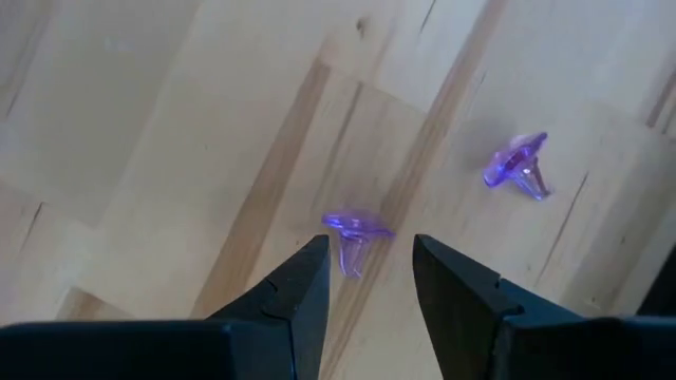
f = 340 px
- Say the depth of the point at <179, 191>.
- 12.1 centimeters
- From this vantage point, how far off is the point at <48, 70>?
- 12.0 centimeters
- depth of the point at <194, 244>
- 12.1 centimeters
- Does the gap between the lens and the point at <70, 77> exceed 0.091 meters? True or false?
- true
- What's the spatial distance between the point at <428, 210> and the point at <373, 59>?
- 5.5 centimeters
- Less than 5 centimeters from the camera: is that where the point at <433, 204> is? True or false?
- false
